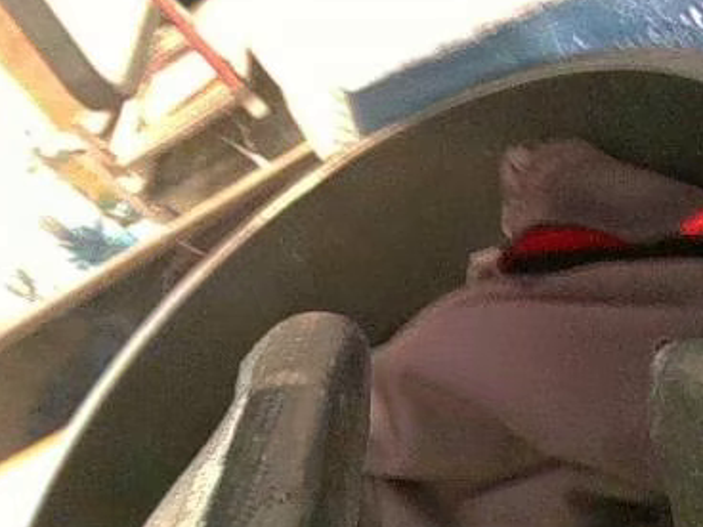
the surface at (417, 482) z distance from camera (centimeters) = 25.4
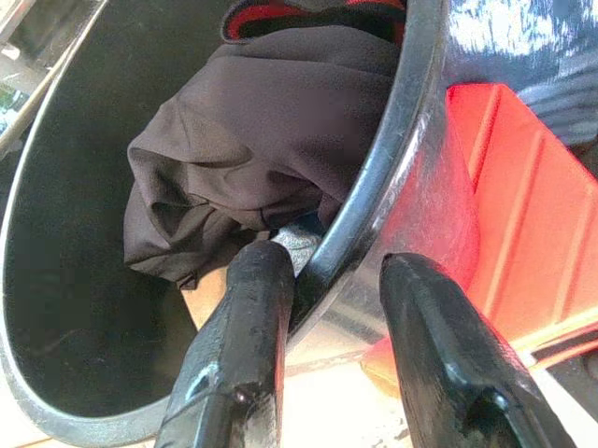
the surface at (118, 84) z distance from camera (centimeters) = 29.1
